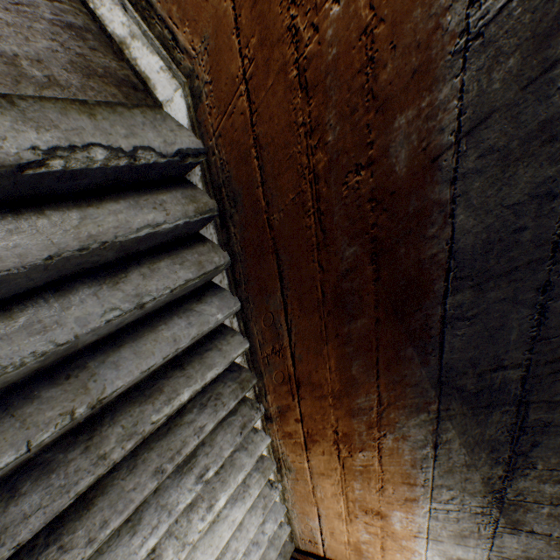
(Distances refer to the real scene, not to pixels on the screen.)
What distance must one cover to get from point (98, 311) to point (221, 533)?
72.1 inches

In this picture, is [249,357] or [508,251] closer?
[508,251]

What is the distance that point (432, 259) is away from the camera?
1052 millimetres

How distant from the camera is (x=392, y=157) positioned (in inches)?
39.3

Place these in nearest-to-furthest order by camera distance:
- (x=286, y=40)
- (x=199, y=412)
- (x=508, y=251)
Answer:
(x=508, y=251) → (x=286, y=40) → (x=199, y=412)

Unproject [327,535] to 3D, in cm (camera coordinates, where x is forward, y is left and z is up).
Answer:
(236, -40, -216)

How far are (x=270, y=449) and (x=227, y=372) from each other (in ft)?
3.00

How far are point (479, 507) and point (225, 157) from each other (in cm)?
214

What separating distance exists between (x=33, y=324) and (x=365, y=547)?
2627 millimetres

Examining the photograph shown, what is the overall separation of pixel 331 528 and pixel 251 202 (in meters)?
2.63

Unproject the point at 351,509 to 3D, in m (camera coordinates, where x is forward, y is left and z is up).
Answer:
(2.01, -0.51, -1.65)

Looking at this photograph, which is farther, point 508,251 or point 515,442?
point 515,442

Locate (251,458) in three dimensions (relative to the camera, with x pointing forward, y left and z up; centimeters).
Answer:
(210, 21, -134)

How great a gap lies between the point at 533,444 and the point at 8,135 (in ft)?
7.20

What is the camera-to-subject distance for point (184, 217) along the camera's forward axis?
142 centimetres

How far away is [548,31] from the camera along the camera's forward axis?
0.70m

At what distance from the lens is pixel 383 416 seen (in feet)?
4.89

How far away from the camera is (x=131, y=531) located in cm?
142

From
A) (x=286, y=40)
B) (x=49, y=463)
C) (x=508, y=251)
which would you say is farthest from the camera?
(x=49, y=463)

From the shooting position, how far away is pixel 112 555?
134 centimetres

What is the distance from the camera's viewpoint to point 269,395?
2.04 meters

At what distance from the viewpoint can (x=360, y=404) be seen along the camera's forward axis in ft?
5.10

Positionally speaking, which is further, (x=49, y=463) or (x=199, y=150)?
(x=199, y=150)
